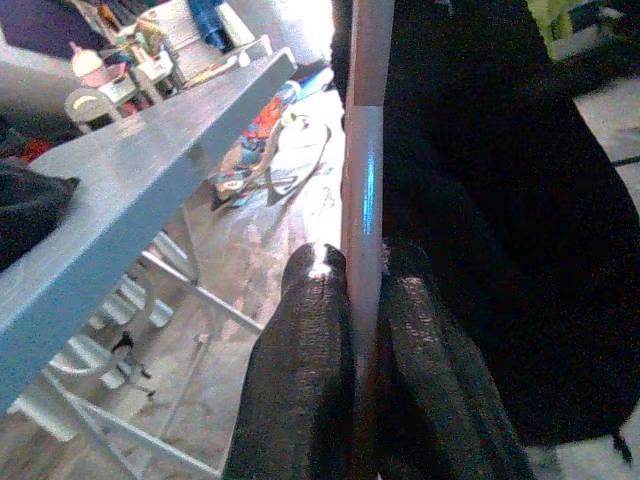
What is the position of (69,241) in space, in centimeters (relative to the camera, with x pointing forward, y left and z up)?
(37.8, 23.5, -0.4)

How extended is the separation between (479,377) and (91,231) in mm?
395

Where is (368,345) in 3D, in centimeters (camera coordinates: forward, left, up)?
(6.9, -0.8, -1.8)

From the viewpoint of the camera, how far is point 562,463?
69.6 cm

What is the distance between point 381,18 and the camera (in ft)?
0.26

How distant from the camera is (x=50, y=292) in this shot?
0.32m

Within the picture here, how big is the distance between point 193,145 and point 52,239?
18.3cm

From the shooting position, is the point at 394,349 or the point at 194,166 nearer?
the point at 394,349

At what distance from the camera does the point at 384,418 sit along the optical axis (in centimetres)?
6.4

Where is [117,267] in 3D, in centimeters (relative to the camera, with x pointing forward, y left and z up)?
(37.1, 18.7, -2.8)

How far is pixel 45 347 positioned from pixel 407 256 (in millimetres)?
333

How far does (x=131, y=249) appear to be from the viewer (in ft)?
1.27

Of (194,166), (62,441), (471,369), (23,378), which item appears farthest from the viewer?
(62,441)

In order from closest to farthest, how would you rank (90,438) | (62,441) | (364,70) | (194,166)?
(364,70) → (194,166) → (90,438) → (62,441)

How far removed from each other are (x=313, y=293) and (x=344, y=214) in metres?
0.02

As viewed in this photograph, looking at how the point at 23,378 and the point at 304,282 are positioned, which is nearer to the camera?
the point at 304,282

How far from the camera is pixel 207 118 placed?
1.840ft

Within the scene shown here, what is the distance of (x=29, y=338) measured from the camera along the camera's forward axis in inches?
11.85

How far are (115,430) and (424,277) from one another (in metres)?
0.84

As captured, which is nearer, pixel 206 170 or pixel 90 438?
pixel 206 170

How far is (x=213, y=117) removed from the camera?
1.811ft

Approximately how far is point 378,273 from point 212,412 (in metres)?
1.15

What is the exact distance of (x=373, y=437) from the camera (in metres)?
0.07
